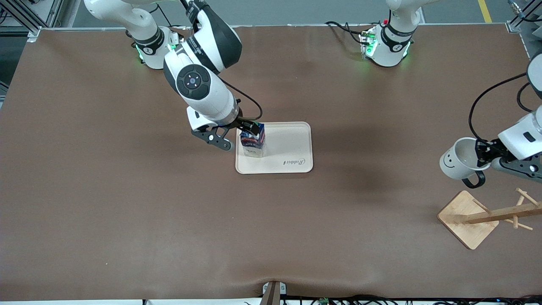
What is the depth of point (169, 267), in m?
0.99
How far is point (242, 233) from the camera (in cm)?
102.6
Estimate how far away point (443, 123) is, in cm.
116.3
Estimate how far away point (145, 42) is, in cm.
113.2
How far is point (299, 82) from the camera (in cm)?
124.2
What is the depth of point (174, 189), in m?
1.09
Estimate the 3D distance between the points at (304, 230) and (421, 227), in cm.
42.7
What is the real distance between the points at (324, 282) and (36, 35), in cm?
171.5
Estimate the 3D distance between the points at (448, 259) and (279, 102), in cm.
86.7
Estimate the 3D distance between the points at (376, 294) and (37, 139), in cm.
145.3
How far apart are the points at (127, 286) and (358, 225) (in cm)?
84.8
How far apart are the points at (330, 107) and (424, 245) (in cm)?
63.5
